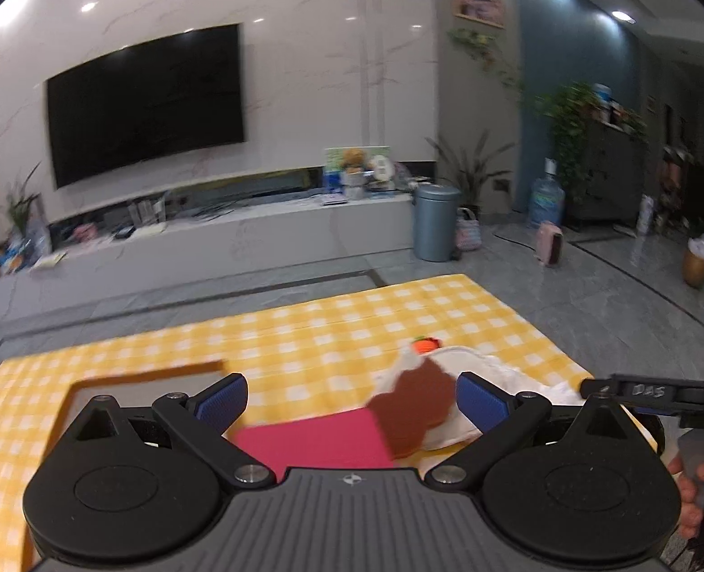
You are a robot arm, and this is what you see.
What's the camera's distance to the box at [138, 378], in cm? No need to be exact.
It's about 32 cm away.
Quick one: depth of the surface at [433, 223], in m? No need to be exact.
Somewhere near 1.71 m.
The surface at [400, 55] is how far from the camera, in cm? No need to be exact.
Depth: 167 cm.
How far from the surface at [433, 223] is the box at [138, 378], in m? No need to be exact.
Estimated: 1.61 m.
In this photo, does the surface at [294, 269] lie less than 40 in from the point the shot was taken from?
no
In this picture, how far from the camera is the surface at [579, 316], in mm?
Around 1267 mm.
